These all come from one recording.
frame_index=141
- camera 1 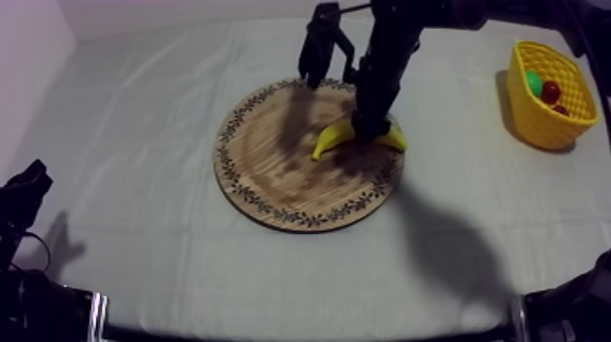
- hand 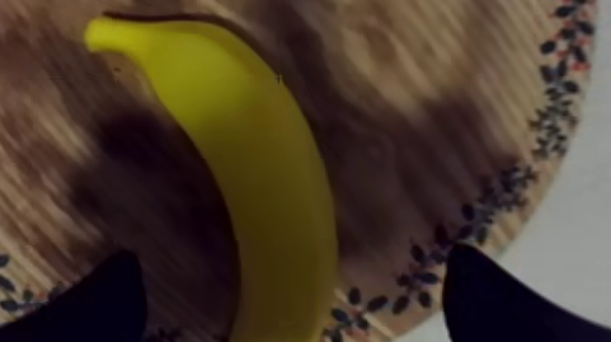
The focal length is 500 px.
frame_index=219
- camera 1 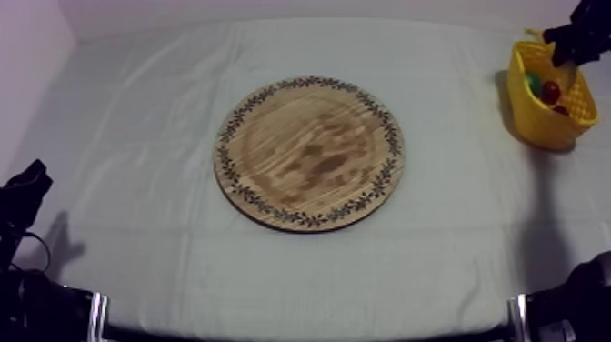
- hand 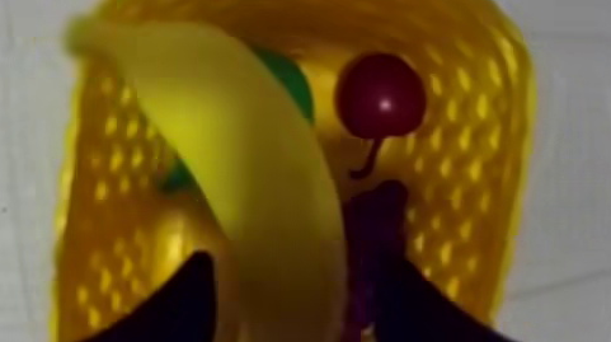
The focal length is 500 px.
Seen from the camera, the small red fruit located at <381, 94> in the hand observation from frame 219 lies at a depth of 0.234 m.
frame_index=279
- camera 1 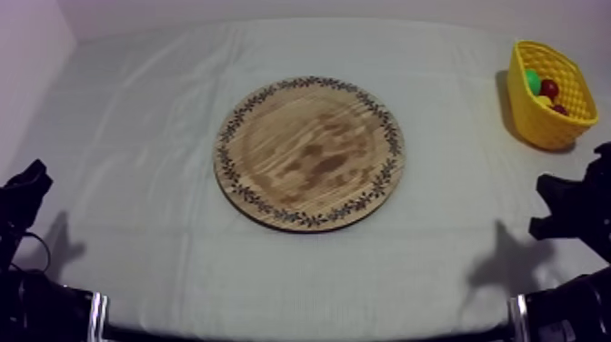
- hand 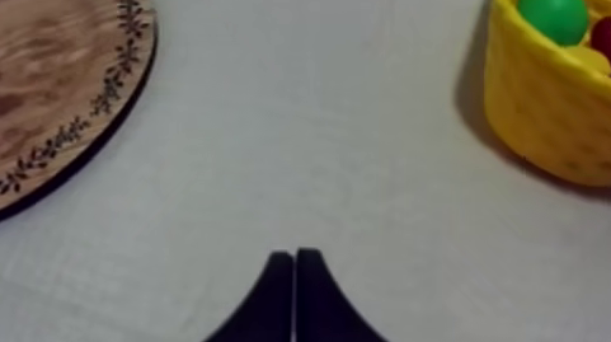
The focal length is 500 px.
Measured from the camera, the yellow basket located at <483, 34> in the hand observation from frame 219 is 0.193 m away.
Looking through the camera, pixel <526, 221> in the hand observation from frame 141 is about 0.177 m away.
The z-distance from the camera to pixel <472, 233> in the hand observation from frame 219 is 0.220 m.
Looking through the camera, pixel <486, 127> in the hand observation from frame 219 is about 0.216 m away.
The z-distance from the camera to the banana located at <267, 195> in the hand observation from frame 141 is 0.137 m.
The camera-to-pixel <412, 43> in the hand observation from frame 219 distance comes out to 0.230 m.
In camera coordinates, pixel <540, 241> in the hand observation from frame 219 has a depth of 0.299 m.
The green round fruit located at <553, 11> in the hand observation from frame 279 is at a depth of 0.332 m.
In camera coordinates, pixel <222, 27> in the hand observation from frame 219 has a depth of 0.219 m.
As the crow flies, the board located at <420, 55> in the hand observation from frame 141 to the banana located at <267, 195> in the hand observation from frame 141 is 0.072 m.
